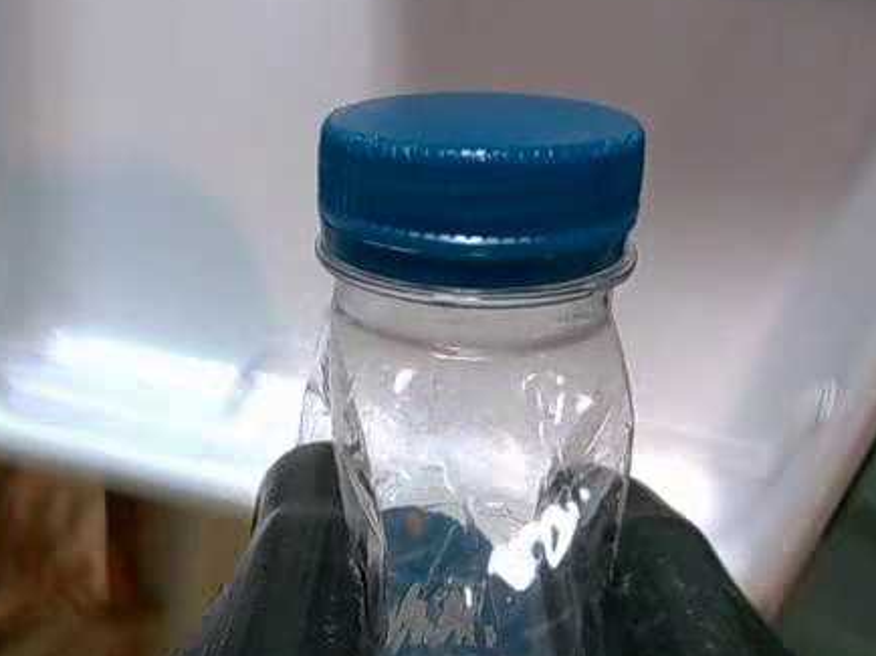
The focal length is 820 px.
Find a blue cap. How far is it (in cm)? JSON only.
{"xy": [487, 190], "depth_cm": 6.4}
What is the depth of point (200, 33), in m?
0.26
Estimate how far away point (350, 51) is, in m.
0.26
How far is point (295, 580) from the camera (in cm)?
6.9
